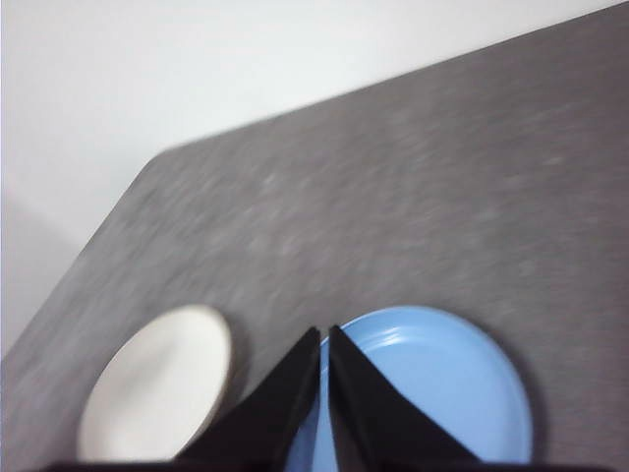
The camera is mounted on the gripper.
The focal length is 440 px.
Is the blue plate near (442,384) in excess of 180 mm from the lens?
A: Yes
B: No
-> A
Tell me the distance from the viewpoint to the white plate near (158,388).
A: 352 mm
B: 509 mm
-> B
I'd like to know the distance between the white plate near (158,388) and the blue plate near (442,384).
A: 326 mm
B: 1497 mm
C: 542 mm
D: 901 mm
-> A
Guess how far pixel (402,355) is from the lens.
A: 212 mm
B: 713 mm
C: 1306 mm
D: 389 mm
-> D
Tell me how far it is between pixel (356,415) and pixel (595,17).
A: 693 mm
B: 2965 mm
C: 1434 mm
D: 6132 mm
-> A
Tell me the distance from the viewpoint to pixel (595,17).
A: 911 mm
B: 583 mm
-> B
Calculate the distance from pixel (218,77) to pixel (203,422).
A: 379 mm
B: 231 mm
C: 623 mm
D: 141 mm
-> C
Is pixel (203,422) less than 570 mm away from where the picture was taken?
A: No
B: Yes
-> B
